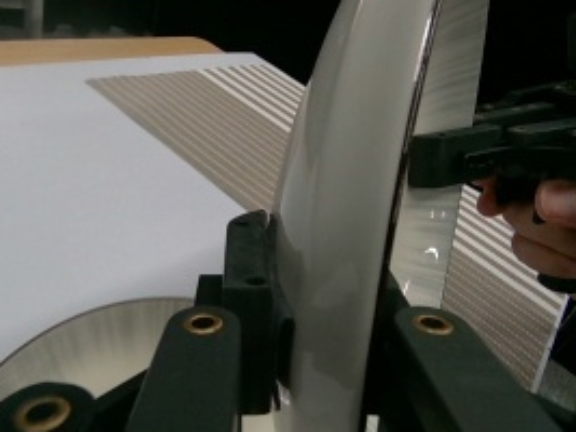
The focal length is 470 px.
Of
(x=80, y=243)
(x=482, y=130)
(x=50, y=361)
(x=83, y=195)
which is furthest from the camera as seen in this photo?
(x=83, y=195)

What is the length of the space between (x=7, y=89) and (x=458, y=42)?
365mm

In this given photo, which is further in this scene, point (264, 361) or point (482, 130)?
point (482, 130)

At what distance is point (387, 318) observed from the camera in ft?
0.27

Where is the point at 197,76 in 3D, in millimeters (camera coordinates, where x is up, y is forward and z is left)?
(163, 545, 107)

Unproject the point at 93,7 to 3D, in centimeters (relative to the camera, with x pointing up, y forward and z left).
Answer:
(74.0, 162.0, 69.1)

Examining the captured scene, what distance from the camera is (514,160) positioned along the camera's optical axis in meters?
0.21

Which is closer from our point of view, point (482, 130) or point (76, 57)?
point (482, 130)

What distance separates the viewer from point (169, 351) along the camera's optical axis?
65 millimetres

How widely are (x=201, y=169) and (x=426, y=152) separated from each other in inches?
9.07

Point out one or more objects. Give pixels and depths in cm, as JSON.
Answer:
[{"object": "held plate", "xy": [348, 186], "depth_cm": 7.1}]

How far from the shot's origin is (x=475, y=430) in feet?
0.17

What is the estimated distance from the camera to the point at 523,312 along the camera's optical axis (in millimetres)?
405

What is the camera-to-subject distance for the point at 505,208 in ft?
0.84

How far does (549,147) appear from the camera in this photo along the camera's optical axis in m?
0.20

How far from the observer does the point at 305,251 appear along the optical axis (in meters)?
0.08

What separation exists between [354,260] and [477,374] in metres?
0.02

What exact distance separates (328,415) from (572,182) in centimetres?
18.6
